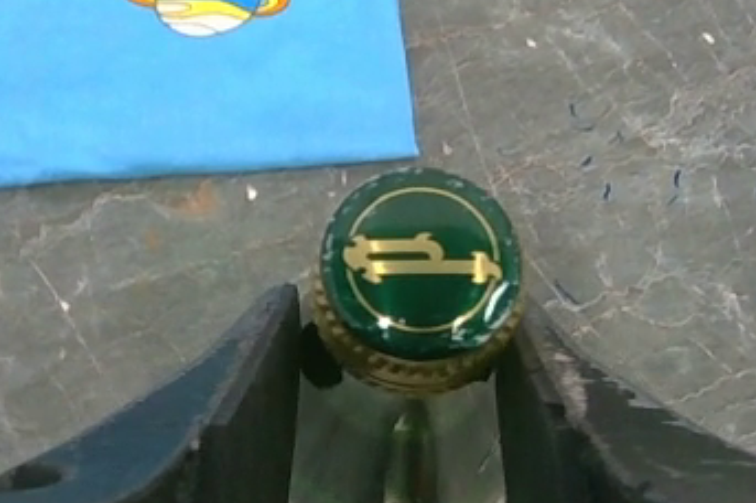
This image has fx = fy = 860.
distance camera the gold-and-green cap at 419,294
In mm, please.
100 millimeters.
